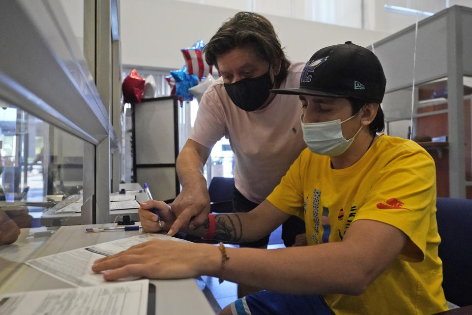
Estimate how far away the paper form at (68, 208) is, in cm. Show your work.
Edges: (57, 210), (81, 210)
Actual span ≈ 7.9 cm
Apparent span = 81 - 57 = 24 px
Focal length ≈ 320 px
Distance = focal length * actual span / apparent span = 320 * 7.9 / 24 = 105.3 cm
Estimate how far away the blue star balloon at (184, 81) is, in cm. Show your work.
Edges: (183, 66), (183, 100)
Actual span ≈ 36.5 cm
Apparent span = 100 - 66 = 34 px
Distance = focal length * actual span / apparent span = 320 * 36.5 / 34 = 343.5 cm
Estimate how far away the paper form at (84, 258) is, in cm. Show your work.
Edges: (42, 272), (182, 240)
Actual span ≈ 25.9 cm
Apparent span = sqrt((182 - 42)^2 + (272 - 240)^2) = 144 px
Distance = focal length * actual span / apparent span = 320 * 25.9 / 144 = 57.6 cm
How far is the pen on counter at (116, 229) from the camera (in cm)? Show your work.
Edges: (85, 230), (141, 227)
Actual span ≈ 15.5 cm
Apparent span = sqrt((141 - 85)^2 + (230 - 227)^2) = 56 px
Distance = focal length * actual span / apparent span = 320 * 15.5 / 56 = 88.6 cm
